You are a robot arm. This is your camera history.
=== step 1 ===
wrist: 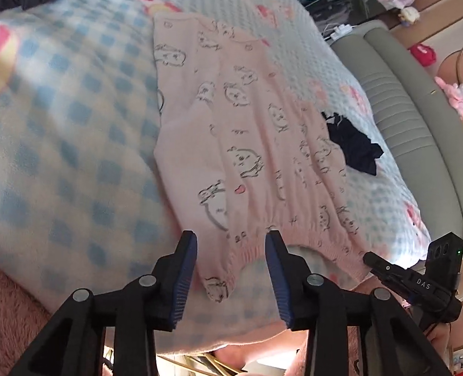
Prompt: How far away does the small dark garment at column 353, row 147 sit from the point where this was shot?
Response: I'd say 55.7 cm.

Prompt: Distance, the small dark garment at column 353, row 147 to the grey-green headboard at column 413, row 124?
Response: My estimate is 62.0 cm.

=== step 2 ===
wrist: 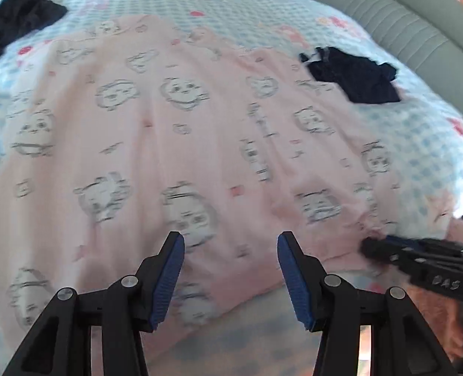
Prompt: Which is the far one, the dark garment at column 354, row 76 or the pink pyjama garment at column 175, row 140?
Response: Probably the dark garment.

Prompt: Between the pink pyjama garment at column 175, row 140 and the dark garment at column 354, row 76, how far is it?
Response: Roughly 40.1 cm.

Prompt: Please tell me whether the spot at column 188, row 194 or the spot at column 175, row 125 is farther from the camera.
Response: Probably the spot at column 175, row 125.

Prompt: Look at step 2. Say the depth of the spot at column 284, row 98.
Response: It's about 25.0 cm away.

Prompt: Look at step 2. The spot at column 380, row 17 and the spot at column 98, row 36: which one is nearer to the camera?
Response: The spot at column 98, row 36, I think.

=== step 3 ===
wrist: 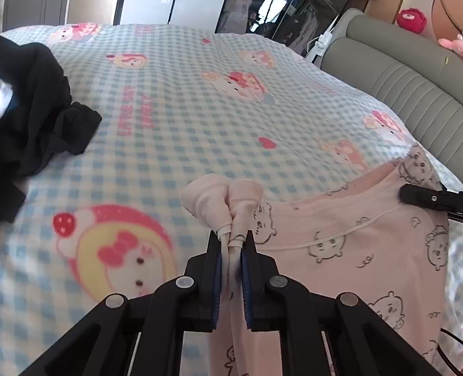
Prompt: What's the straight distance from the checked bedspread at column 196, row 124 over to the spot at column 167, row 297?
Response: Roughly 37.5 cm in a straight line.

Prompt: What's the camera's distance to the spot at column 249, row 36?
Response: It's 89.4 cm away.

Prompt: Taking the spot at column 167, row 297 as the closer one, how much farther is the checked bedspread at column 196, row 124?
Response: Close to 33.9 cm.

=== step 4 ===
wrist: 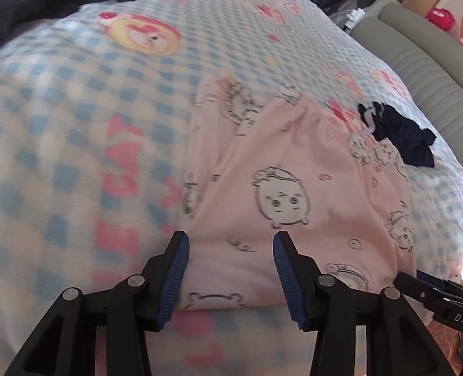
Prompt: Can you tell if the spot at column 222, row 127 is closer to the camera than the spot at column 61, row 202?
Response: No.

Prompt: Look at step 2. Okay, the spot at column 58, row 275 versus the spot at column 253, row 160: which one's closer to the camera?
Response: The spot at column 58, row 275 is the nearer one.

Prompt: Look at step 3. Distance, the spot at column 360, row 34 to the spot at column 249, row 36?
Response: 72.3 cm or so.

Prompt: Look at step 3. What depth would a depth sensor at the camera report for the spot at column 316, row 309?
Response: About 6.9 cm from the camera.

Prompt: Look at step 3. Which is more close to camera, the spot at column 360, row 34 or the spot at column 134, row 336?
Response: The spot at column 134, row 336, by the look of it.

